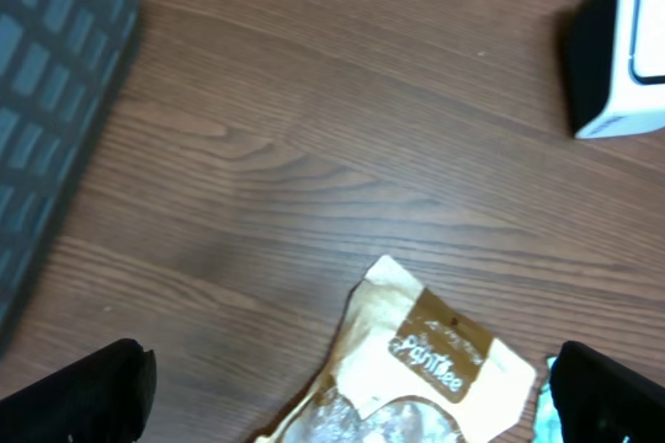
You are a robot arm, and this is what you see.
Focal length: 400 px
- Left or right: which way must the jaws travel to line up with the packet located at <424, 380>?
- Right.
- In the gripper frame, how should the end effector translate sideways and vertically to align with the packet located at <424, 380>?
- Right 6.4cm and down 16.5cm.
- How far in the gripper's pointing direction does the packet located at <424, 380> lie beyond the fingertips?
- About 14.5cm.
